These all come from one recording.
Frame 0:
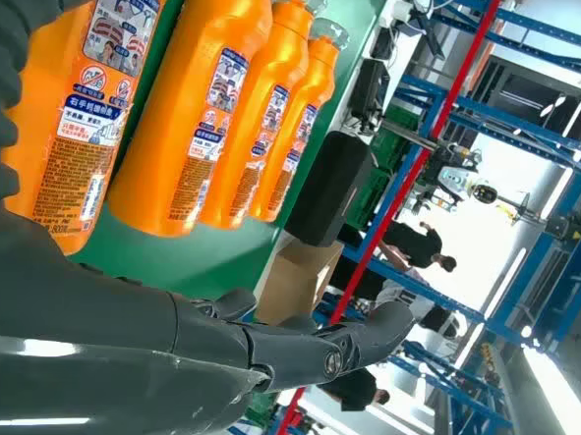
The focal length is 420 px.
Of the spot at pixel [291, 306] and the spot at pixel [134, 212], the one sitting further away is the spot at pixel [291, 306].
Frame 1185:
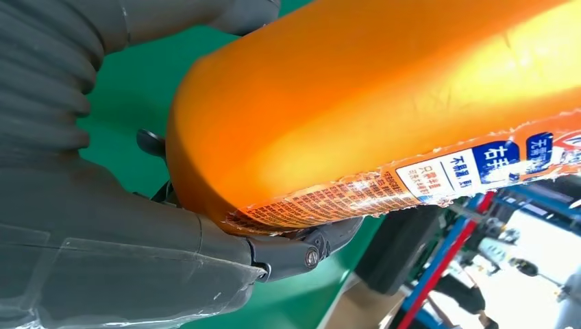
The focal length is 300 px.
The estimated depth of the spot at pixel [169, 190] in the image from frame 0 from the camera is 38.6 centimetres.
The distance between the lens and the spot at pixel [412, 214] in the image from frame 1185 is 75.4 centimetres.
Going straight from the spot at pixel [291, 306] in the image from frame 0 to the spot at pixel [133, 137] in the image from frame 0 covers 76.3 centimetres.
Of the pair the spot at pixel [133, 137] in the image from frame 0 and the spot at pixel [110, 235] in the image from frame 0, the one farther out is the spot at pixel [110, 235] in the image from frame 0.
